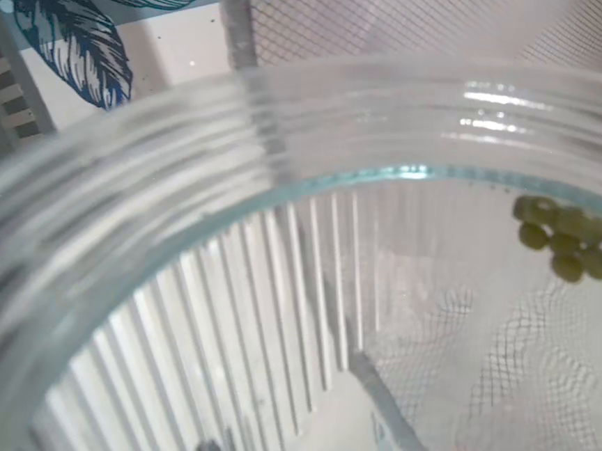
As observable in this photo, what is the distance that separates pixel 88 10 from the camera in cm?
44.2

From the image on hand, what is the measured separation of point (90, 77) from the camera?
1.480 feet

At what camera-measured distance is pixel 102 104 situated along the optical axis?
45.8 centimetres

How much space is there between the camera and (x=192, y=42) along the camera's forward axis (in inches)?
18.81

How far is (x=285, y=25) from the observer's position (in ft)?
0.60

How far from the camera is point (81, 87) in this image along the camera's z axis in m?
0.45

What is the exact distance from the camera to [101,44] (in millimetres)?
450
